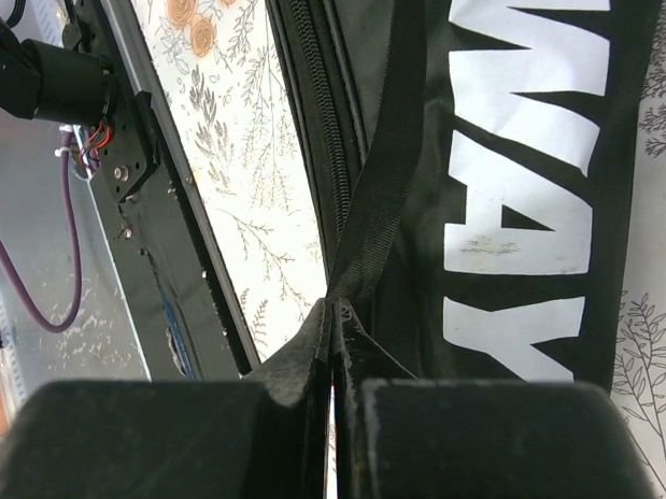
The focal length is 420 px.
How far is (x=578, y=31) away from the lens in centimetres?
15.8

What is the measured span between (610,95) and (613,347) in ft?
0.332

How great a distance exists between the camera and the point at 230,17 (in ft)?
0.979

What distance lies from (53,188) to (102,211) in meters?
0.125

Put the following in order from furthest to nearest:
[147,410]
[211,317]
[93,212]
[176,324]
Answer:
[93,212] > [176,324] > [211,317] > [147,410]

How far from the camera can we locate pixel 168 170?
354 millimetres

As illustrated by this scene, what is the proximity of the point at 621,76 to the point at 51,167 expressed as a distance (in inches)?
21.62

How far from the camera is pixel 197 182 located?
33.3cm

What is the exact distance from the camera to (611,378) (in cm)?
16.9

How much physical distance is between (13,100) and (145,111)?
0.306 ft

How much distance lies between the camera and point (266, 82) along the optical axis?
282 mm

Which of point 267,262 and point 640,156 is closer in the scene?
point 640,156

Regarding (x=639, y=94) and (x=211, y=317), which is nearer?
(x=639, y=94)

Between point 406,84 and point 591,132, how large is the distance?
80 mm

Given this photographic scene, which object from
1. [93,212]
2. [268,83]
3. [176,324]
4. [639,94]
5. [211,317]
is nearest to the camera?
[639,94]

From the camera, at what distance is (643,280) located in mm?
169

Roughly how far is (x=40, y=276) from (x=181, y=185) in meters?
0.318

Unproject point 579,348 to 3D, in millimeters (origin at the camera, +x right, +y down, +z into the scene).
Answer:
(100, 41, 169)

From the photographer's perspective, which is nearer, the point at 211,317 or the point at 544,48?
the point at 544,48

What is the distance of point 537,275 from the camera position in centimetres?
17.0

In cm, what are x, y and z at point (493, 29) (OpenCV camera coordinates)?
(6.6, -9.1, 17.3)

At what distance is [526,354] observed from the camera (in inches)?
6.86

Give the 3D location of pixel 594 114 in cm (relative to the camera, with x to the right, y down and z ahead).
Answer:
(10.2, -5.2, 16.2)
